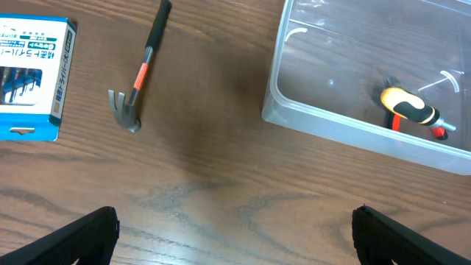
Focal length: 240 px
**Say whether the arm needs to shift left or right to align with the container at x=352, y=43.**
right

**Along the gripper's pointing direction, how far is the fingertip plane from the blue-and-white box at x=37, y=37? Report lengths in cm.**
22.7 cm

**If I want the jaws centered on the container at x=352, y=43 vertically in the wrist view, how far up or down do I go? Report lengths in cm.**
up: 3.6 cm

**Would a move to the left bring the gripper in line with the blue-and-white box?**
yes

